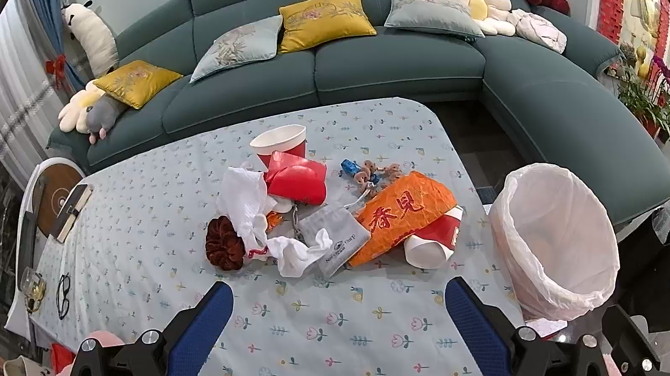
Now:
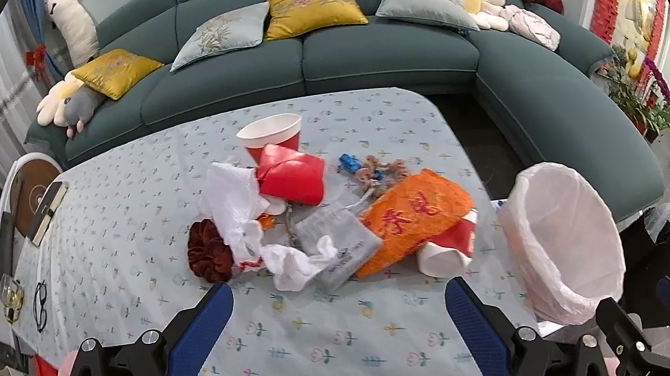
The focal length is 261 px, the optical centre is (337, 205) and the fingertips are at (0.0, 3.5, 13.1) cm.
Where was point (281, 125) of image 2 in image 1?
[289, 135]
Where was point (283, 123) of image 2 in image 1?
[290, 133]
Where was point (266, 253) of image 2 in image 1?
[271, 242]
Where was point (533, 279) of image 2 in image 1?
[518, 273]
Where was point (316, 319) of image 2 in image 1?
[313, 302]
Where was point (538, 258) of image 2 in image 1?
[520, 252]
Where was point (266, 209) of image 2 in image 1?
[274, 207]
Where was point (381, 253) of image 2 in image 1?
[370, 245]
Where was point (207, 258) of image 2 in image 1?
[222, 249]
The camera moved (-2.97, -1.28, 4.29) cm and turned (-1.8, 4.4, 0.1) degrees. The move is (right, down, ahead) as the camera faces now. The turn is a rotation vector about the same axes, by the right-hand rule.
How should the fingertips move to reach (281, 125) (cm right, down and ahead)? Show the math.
Same point in image 1: (289, 135)
Lens distortion: small
Without the rotation = (289, 135) rotated by (1.8, -4.4, -0.1) degrees = (267, 125)
Parallax in x = 267 - 281 = -14 px
Pixels from centre = 267 - 337 = -70 px
Depth = (focal length × move right - pixels from centre × move ahead) / parallax = (261 × (-2.97) - (-70) × 4.29) / (-14) = (-775.17 - (-300.3)) / (-14) = -474.87 / (-14) = 33.9 cm
Right of the camera ≈ -7.5 cm
Down from the camera ≈ -10.9 cm
From the fingertips = (right, down, depth) - fingertips = (-7.5, -10.9, 33.9) - (0.0, 3.5, 13.1) = (-7.5, -14.4, 20.8) cm
Between the fingers? no
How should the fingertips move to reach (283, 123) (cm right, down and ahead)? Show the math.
Same point in image 1: (290, 133)
Lens distortion: too large to triangulate
Depth ≈ 33.7 cm
Right of the camera ≈ -7.3 cm
Down from the camera ≈ -11.1 cm
From the fingertips = (right, down, depth) - fingertips = (-7.3, -11.1, 33.7) - (0.0, 3.5, 13.1) = (-7.3, -14.6, 20.6) cm
Between the fingers? no
